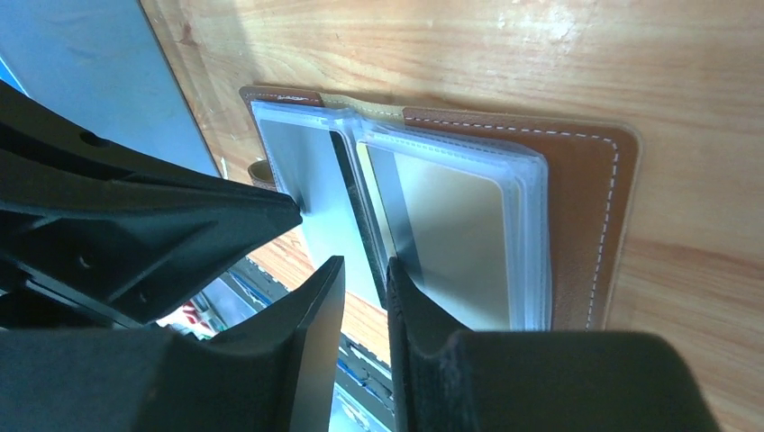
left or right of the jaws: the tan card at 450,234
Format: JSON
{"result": "right"}
